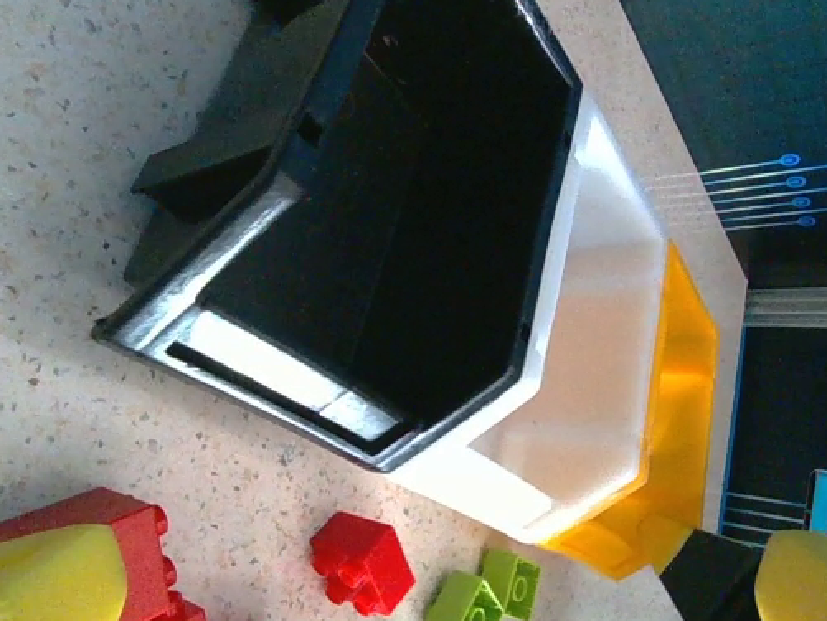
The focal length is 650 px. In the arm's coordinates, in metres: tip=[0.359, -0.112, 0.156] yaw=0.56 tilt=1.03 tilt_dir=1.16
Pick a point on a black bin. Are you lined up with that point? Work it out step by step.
Black bin: at (396, 212)
Spot straight below the gripper: (28, 452)
Error right in the picture ~ 0.149 m
Error up in the picture ~ 0.093 m
Picture right, in the arm's axes = (cos(yaw), sin(yaw)) = (cos(0.56), sin(0.56)) = (0.847, 0.531)
Picture up, in the arm's axes = (-sin(yaw), cos(yaw)) = (-0.531, 0.847)
Move = error right * picture right + error up * picture up = 0.149 * (0.847, 0.531) + 0.093 * (-0.531, 0.847) = (0.077, 0.158) m
Goal = tip + move = (0.359, -0.112) + (0.077, 0.158) = (0.436, 0.046) m
Distance to move = sqrt(0.077**2 + 0.158**2) = 0.176 m
Lined up (within 0.02 m)? 0.176 >= 0.02, so no
